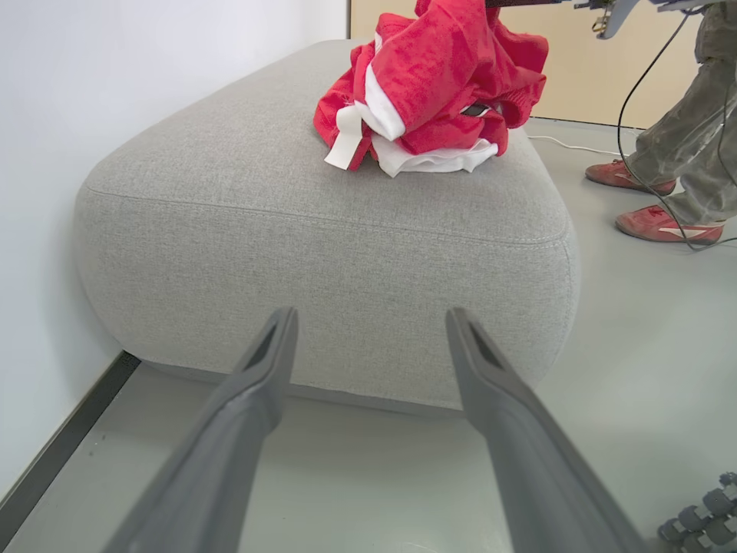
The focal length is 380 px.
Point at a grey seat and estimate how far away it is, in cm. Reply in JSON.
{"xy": [318, 231], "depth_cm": 33.4}
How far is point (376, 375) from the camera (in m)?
0.392
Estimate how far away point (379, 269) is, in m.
0.334
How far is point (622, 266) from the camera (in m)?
0.833
